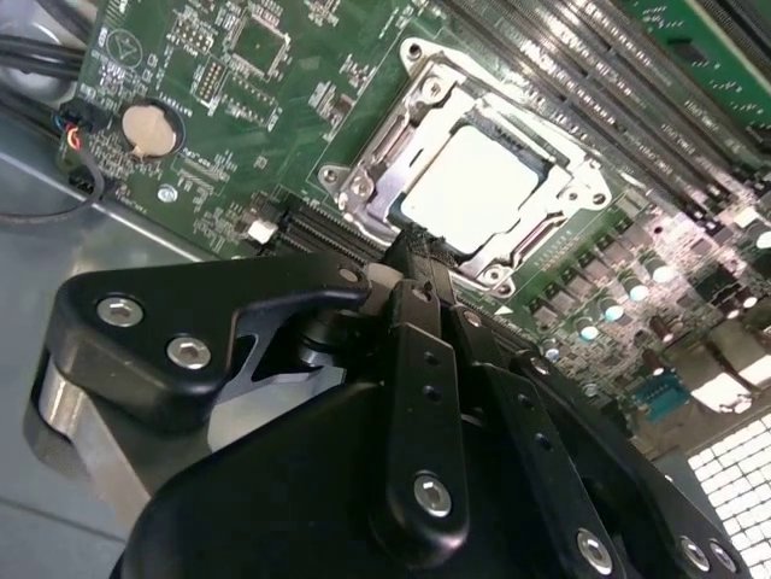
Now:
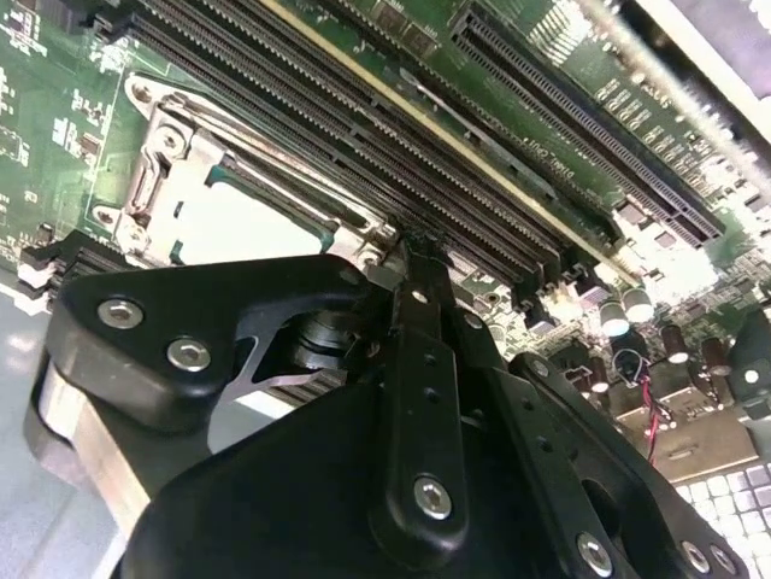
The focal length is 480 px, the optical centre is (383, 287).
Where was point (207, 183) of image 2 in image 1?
[451, 131]
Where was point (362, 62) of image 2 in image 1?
[613, 14]
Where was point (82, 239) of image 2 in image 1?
[295, 202]
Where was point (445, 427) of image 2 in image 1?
on the gripper
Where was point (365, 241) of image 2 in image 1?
[572, 178]
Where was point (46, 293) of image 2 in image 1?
[265, 251]
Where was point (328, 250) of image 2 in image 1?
[538, 188]
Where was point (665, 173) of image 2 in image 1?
out of view
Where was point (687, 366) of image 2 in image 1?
out of view
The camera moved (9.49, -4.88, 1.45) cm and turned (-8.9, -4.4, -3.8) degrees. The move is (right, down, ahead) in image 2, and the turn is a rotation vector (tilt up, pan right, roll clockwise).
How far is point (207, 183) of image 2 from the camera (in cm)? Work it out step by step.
Match in image 1: (451, 131)
Lens distortion: small
With the camera's turn undone = (451, 131) rotated by (8.9, 4.4, 3.8) degrees = (509, 47)
Disparity in x = 509 - 207 = 302 px
Pixels from centre = 509 - 383 = 126 px
Depth = (focal length × move right - pixels from centre × move ahead) / disparity = (480 × 9.49 - 126 × 1.45) / 302 = (4555.2 - 182.7) / 302 = 4372.5 / 302 = 14.5 cm
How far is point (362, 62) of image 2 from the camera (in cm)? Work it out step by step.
Match in image 1: (613, 14)
Lens distortion: small
With the camera's turn undone = (613, 14) rotated by (8.9, 4.4, 3.8) degrees = (713, -91)
Disparity in x = 713 - 362 = 351 px
Pixels from centre = 713 - 383 = 330 px
Depth = (focal length × move right - pixels from centre × move ahead) / disparity = (480 × 9.49 - 330 × 1.45) / 351 = (4555.2 - 478.5) / 351 = 4076.7 / 351 = 11.6 cm
